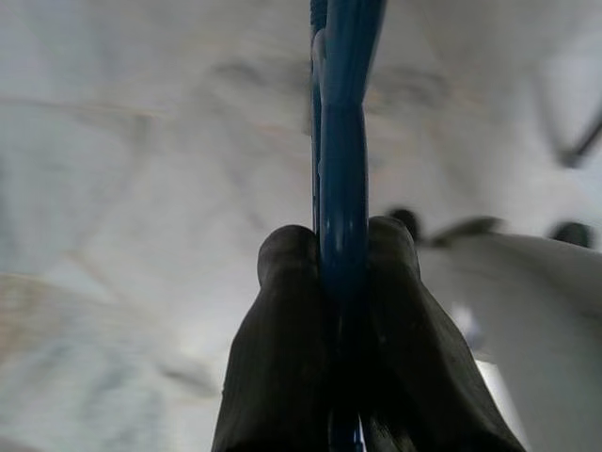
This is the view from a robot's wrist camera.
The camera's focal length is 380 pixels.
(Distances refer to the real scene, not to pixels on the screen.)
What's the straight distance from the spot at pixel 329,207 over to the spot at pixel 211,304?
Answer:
roughly 59.5 centimeters
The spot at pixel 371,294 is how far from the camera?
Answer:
roughly 6.9 centimeters
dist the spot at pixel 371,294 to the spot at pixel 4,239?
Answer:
roughly 97.1 centimeters
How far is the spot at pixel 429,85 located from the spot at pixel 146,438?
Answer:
roughly 78.0 centimeters
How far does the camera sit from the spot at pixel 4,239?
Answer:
roughly 79.1 centimeters
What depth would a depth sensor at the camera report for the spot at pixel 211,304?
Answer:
roughly 62.9 centimeters
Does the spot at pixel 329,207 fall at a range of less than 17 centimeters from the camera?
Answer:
yes
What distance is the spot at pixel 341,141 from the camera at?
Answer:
roughly 6.9 centimeters
